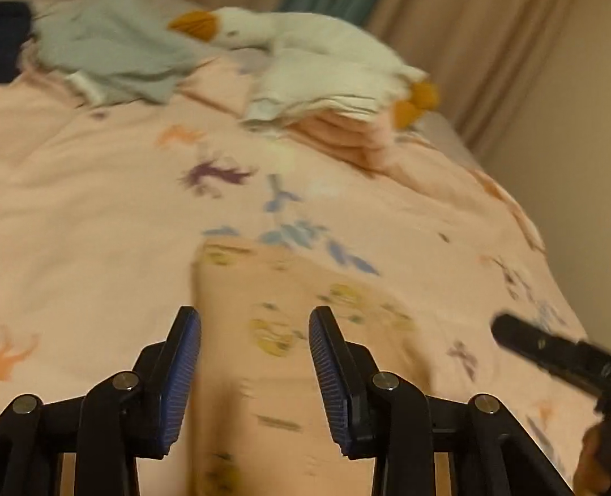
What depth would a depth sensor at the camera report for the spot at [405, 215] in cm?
62.6 cm.
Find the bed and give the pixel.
[31, 201]
